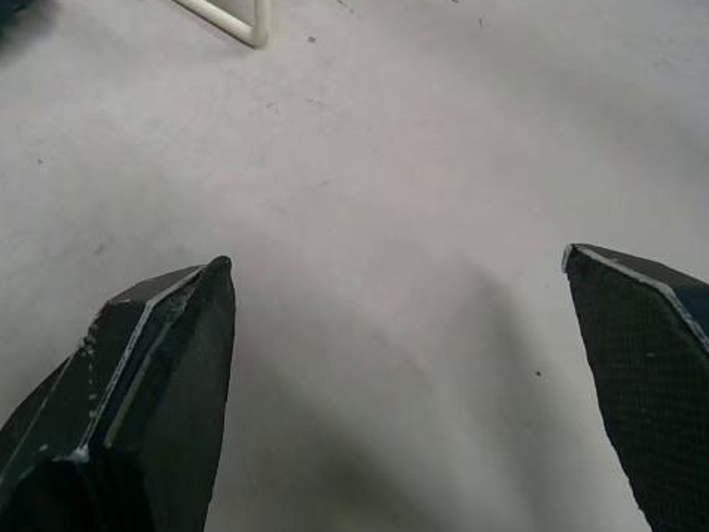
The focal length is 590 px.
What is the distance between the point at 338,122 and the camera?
0.15 meters

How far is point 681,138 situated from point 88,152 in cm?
14.8

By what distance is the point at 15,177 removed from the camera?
0.420 ft

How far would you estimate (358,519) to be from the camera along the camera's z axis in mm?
101

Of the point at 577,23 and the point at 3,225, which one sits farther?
the point at 577,23

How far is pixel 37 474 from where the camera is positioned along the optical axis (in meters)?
0.06

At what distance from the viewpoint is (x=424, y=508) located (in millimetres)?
104

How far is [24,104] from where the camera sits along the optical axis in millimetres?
140

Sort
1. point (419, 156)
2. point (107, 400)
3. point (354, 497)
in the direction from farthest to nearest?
point (419, 156) → point (354, 497) → point (107, 400)

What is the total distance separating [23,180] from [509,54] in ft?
0.43

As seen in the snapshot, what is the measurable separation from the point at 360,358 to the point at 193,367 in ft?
0.15

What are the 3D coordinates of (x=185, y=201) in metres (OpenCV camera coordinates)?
(-0.038, -0.015, 0.130)

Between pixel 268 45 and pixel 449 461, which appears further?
pixel 268 45

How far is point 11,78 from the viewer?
0.14 metres

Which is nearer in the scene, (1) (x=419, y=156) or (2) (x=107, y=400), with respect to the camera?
(2) (x=107, y=400)

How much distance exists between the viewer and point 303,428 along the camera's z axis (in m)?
0.11

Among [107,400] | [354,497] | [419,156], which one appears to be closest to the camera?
[107,400]

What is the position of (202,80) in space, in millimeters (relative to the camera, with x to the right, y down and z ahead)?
(-40, -49, 152)

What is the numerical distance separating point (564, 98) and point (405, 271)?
71 millimetres

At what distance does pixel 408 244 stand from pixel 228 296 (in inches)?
1.85

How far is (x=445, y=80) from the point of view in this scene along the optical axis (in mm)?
160

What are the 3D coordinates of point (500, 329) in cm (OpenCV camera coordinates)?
(3.0, 1.3, 12.2)

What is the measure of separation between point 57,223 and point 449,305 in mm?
86
